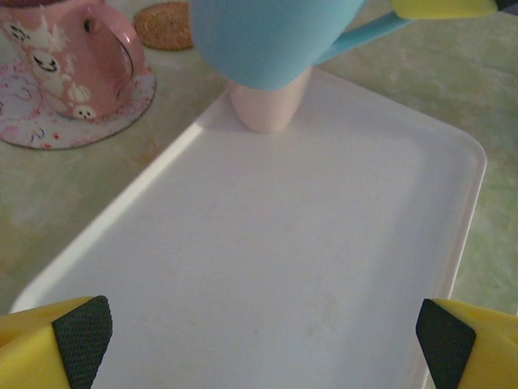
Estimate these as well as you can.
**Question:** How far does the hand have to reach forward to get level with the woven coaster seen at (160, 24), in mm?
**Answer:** 405 millimetres

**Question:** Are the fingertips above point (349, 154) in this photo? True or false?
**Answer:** False

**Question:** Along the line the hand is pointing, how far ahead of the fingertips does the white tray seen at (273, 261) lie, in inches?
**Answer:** 5.2 inches

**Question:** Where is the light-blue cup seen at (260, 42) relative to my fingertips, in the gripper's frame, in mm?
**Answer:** Left by 2 millimetres / up by 63 millimetres / forward by 86 millimetres

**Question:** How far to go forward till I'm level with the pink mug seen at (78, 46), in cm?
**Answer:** 21.6 centimetres

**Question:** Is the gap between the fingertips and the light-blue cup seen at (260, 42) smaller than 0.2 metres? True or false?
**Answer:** True

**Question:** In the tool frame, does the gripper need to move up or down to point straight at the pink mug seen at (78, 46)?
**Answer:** Up

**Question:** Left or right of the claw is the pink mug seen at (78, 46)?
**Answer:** Left

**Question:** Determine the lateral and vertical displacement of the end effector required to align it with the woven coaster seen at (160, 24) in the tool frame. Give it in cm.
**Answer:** Left by 14.0 centimetres / up by 6.4 centimetres

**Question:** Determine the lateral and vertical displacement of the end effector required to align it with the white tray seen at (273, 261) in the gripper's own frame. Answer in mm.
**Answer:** Right by 9 millimetres / down by 103 millimetres

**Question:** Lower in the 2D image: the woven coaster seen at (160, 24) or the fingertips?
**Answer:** The fingertips

